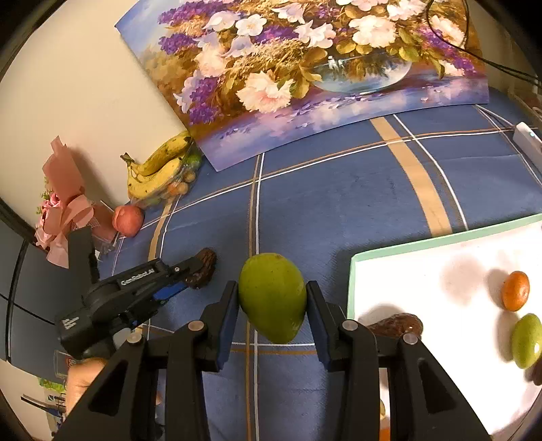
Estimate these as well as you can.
Should a gripper that must stay clear of the wrinkled dark brown avocado at x=401, y=323 avoid moving left from the smooth green egg-shaped fruit at x=271, y=285, as seen by the camera?
No.
Which half of the photo would a careless crop have to discard to lose the wrinkled dark brown avocado at x=401, y=323, right or left?
Right.
